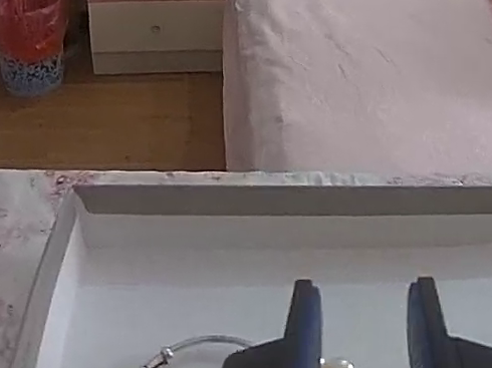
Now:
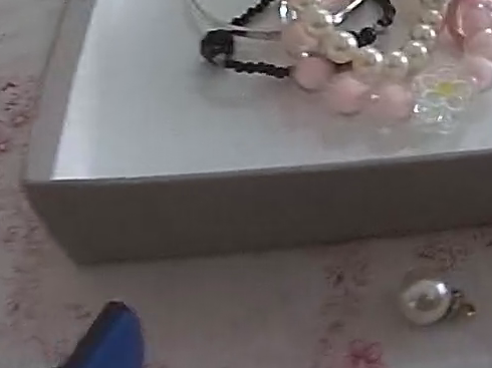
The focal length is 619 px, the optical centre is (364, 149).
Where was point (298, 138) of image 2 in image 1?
out of view
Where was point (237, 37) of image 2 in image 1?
out of view
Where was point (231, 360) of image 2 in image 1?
out of view
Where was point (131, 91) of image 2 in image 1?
out of view
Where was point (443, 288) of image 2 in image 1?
out of view
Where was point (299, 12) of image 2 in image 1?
out of view
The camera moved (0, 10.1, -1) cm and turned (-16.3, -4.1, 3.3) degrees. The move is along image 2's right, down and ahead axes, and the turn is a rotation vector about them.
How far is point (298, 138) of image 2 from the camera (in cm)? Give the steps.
Same point in image 1: out of view, so can't triangulate
Depth ~ 17.9 cm
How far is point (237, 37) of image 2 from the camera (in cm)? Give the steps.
Same point in image 1: out of view, so can't triangulate
Depth ~ 20.3 cm
